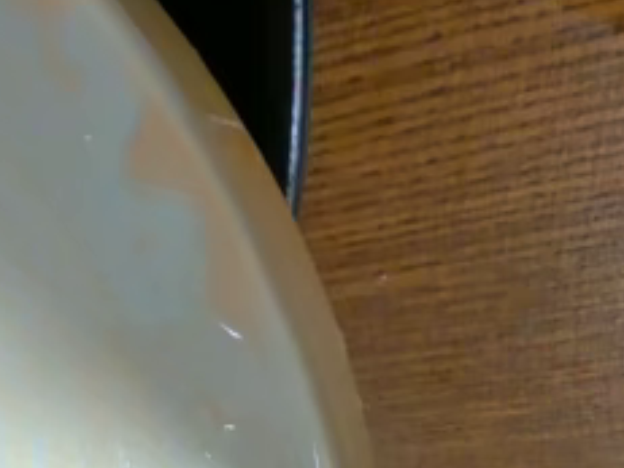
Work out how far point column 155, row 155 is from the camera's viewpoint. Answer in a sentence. It's 4.6 inches away.
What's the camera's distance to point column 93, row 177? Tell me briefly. Close to 4.8 inches.
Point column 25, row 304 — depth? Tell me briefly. Roughly 5.2 inches.
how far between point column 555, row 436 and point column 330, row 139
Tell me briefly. Just about 2.5 inches.
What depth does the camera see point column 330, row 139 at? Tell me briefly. Roughly 5.1 inches from the viewpoint.
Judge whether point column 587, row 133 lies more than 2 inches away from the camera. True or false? True.
